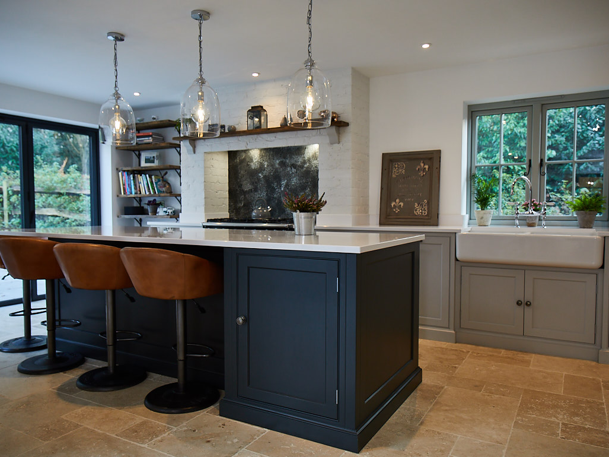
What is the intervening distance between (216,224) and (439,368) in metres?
2.92

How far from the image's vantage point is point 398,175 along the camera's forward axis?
15.3ft

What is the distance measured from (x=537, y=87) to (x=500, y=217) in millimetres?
1225

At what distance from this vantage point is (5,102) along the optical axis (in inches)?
199

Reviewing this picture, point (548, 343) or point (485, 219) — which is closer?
point (548, 343)

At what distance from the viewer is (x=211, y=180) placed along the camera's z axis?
5.54 meters

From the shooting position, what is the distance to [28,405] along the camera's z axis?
2535 millimetres

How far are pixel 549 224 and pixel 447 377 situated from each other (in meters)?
2.08

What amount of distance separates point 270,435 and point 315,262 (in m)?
0.87

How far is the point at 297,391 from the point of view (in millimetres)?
2203

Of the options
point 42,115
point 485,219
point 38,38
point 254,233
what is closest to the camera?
point 254,233

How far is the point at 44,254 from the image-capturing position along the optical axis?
2988mm

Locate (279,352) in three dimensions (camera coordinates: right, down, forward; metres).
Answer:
(-0.13, 0.61, 2.24)

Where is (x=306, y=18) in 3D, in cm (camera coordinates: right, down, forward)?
(2, -152, 331)

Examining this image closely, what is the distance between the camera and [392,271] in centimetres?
248

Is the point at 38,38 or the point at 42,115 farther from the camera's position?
the point at 42,115

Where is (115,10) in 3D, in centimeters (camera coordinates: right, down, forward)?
(-133, -154, 320)

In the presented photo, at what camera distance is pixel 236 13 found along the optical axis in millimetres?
3240

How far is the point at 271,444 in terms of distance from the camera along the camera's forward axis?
212 cm

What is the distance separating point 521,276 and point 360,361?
6.88 feet

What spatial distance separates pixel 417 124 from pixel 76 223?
4.53m

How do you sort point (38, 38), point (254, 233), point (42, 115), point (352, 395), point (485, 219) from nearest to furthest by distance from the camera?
point (352, 395) → point (254, 233) → point (38, 38) → point (485, 219) → point (42, 115)

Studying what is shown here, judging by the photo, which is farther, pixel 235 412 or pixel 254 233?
pixel 254 233
